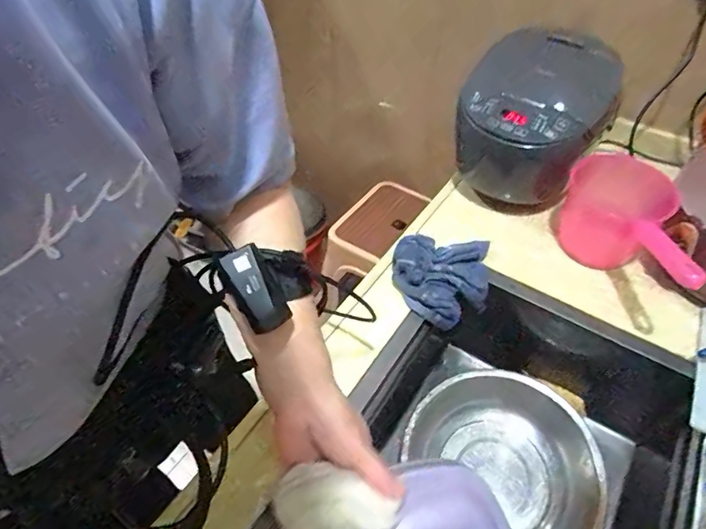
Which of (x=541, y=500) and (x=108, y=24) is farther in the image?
(x=541, y=500)

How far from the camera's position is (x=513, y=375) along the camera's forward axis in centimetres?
70.9

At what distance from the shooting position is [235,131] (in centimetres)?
32.5

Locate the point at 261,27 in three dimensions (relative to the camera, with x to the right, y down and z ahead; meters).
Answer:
(-0.056, -0.148, 0.287)

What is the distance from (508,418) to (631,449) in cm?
20.5

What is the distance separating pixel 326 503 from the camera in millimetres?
381

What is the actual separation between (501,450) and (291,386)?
46.6 centimetres

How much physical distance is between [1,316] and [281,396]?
0.223 m

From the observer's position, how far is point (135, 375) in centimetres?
40.5

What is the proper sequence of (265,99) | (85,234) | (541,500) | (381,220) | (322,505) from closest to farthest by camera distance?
(85,234) < (265,99) < (322,505) < (541,500) < (381,220)

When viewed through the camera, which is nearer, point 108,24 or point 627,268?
point 108,24

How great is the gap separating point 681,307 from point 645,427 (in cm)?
19.8

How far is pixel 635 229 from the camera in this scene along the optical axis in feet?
1.904

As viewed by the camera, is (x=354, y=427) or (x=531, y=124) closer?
(x=354, y=427)

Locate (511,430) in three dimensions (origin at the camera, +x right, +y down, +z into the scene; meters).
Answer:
(0.257, 0.268, 0.705)

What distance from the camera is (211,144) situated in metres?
0.317

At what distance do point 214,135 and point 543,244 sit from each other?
58.9 cm

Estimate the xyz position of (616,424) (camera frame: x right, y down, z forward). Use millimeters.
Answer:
(433, 263, 701)

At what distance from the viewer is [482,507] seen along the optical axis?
46.3 centimetres

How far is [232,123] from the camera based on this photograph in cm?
32.0

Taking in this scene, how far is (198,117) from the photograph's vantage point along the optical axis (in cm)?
29.4

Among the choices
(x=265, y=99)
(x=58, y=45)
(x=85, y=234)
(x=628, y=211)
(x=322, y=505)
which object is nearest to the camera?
(x=58, y=45)

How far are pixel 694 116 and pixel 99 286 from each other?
3.046ft
